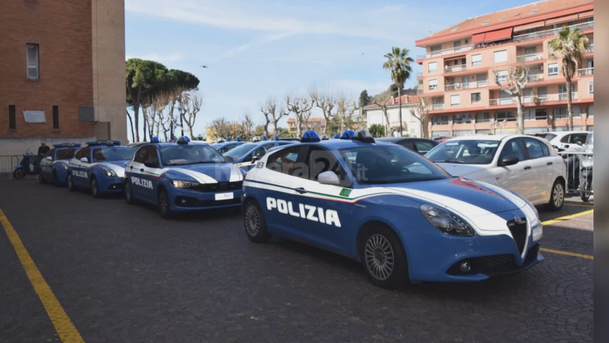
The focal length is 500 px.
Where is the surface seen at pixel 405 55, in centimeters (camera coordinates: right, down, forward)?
(1144, -1317, 5665)

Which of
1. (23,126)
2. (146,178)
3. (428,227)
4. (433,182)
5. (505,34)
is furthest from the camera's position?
(505,34)

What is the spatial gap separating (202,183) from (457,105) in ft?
191

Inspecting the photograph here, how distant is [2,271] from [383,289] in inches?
189

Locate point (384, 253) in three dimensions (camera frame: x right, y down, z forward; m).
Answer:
(0.85, 0.87, 5.35)

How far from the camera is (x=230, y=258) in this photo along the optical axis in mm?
6929

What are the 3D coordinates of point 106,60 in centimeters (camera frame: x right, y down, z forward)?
(-1364, -761, 3398)

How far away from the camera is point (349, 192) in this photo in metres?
5.84

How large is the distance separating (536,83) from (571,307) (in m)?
56.7

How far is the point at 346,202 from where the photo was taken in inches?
230

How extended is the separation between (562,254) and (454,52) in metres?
62.3

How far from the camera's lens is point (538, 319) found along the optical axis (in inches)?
178

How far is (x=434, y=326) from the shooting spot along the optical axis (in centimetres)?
439

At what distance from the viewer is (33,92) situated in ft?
95.9

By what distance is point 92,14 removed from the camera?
108 feet

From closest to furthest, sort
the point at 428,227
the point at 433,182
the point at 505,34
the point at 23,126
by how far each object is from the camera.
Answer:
the point at 428,227
the point at 433,182
the point at 23,126
the point at 505,34

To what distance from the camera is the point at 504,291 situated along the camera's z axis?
5.33 m

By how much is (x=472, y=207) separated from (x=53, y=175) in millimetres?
17686

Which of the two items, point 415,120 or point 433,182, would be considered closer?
point 433,182

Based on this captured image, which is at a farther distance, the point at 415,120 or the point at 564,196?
the point at 415,120

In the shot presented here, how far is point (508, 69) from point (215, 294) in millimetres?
56990

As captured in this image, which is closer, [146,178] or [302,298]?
[302,298]

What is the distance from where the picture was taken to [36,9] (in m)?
29.1
